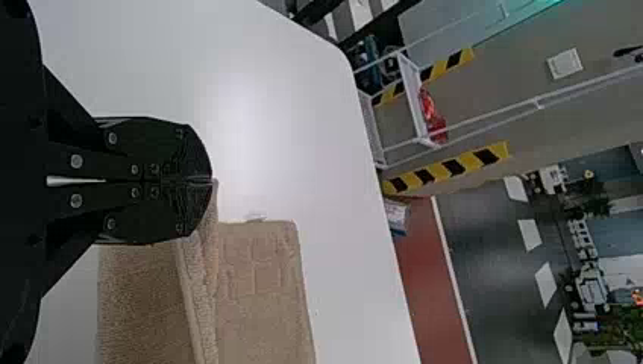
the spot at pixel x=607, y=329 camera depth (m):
6.58
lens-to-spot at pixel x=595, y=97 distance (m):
1.55
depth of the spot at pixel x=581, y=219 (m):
11.07
